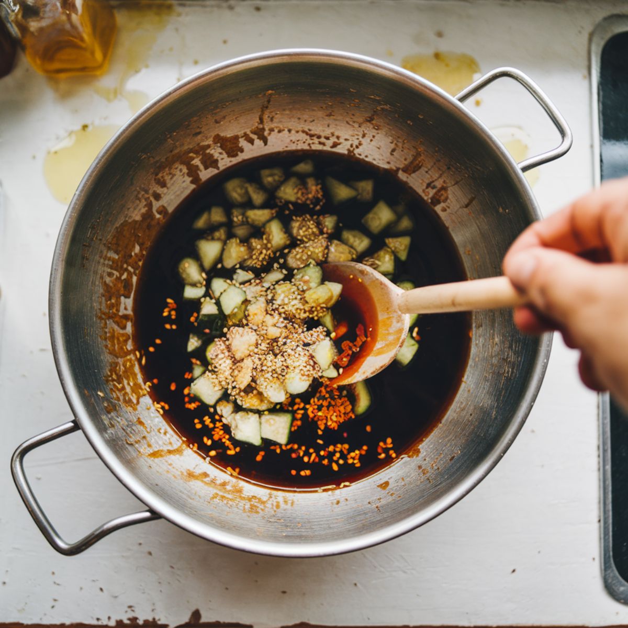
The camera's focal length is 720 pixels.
**Question:** how wide the pot rim is, in centimetres?
**Answer:** 27.2 centimetres

**Question:** Would a 4 centimetres slot accommodate the wooden spoon widthwise?
**Answer:** no

**Question:** how far between the wooden spoon at <400, 305> and the pot rim at <78, 399>
Measure in centimetres.
**Answer:** 18.7 centimetres

